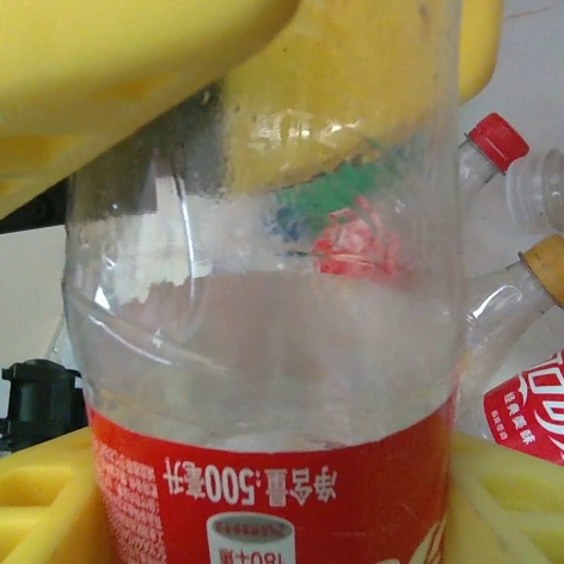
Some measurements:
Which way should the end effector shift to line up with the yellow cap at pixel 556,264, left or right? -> Right
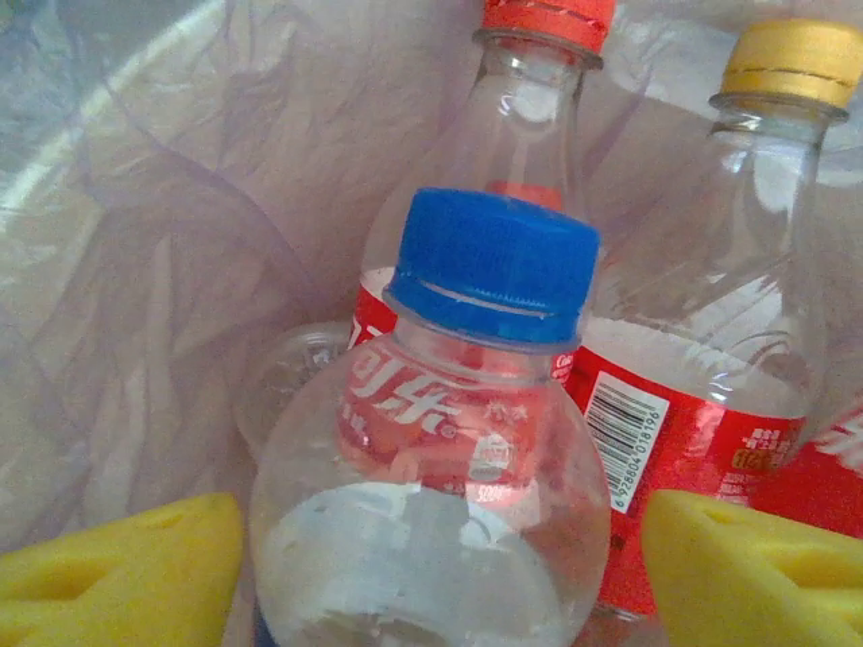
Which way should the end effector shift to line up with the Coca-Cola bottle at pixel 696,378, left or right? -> Right
